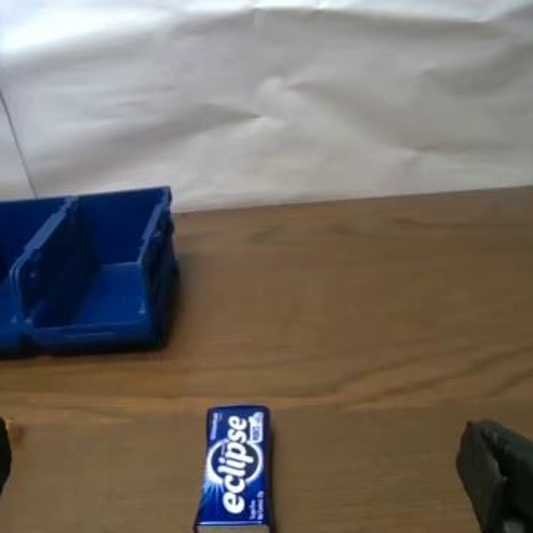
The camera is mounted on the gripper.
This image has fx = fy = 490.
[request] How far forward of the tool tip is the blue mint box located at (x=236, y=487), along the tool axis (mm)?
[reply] 96 millimetres
